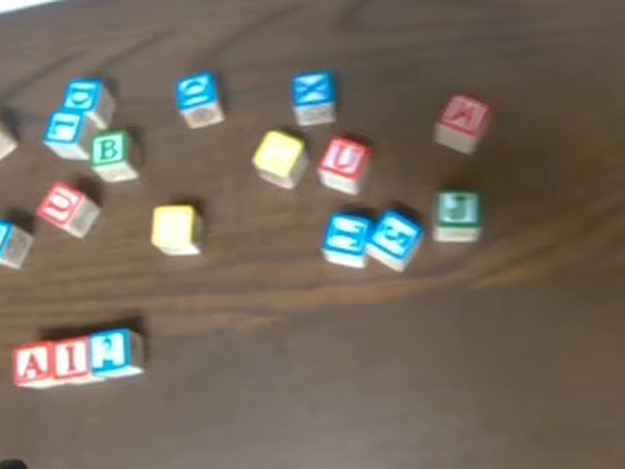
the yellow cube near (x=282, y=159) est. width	3.9 cm
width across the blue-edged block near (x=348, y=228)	3.3 cm
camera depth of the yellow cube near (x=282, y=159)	46.8 cm
